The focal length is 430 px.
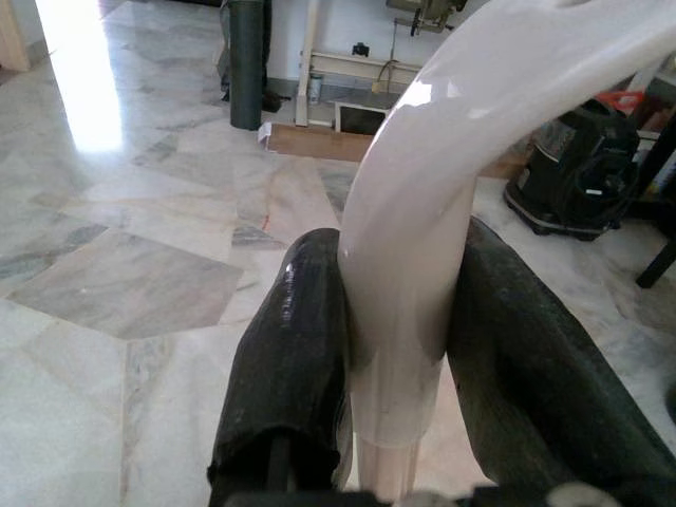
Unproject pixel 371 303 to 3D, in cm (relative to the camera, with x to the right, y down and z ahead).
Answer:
(0.5, 1.0, 7.2)

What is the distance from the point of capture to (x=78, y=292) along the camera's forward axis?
99.0 centimetres

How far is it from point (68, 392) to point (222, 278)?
1.342 feet

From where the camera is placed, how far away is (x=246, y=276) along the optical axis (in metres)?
1.119

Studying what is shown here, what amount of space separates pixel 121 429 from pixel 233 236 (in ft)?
1.946

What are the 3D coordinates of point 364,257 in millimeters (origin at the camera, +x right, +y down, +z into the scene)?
(4, 2, 67)

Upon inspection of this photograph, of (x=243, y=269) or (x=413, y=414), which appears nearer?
(x=413, y=414)

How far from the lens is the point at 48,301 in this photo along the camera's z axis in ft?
3.139

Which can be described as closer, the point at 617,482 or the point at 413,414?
the point at 617,482

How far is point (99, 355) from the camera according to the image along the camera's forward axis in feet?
2.882

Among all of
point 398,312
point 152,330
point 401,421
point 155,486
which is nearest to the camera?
point 398,312

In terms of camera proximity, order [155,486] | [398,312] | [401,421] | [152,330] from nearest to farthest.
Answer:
[398,312]
[401,421]
[155,486]
[152,330]

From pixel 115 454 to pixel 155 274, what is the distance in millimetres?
446

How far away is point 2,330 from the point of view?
0.889 m

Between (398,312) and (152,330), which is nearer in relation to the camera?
(398,312)

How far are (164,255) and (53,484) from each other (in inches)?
22.27

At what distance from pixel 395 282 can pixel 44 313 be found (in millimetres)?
1094

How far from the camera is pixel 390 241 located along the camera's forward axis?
2.53 inches

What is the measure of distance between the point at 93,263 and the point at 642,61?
47.12 inches

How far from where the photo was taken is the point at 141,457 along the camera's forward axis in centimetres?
74.7

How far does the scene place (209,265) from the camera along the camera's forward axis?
112.5 cm

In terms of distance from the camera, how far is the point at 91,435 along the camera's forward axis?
76.4 centimetres

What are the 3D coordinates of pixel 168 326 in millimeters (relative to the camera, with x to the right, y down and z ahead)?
(-382, 181, 954)
